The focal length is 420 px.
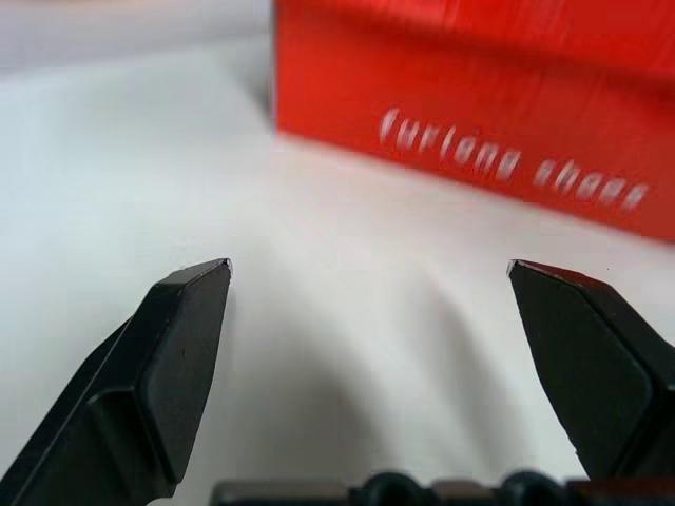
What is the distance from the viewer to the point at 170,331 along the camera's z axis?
0.221 feet

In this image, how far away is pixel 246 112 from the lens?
19.3 centimetres

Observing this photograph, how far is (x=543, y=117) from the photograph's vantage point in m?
0.143

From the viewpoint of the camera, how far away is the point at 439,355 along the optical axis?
0.122 m

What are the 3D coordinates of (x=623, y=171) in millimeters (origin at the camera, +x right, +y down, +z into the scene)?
(103, -30, 149)

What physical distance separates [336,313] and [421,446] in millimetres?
44

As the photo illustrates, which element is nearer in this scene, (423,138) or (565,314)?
(565,314)

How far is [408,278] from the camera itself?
14.0cm

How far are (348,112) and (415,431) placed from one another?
12.1 centimetres

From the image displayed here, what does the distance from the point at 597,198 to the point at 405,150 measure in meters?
0.077

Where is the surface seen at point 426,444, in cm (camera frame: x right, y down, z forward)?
(2.3, 4.9, 10.6)

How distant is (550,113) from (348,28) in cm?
7.5

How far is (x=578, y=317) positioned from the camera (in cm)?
7.6

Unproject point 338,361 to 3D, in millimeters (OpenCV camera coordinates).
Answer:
(0, 30, 118)

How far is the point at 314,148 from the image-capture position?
0.603 feet

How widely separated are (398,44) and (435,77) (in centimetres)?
1.7

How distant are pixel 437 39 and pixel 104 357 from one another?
13.0 centimetres

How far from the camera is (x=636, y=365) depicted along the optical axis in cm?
6.2

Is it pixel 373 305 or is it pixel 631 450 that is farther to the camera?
pixel 373 305

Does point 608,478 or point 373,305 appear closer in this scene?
point 608,478

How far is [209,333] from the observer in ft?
0.284
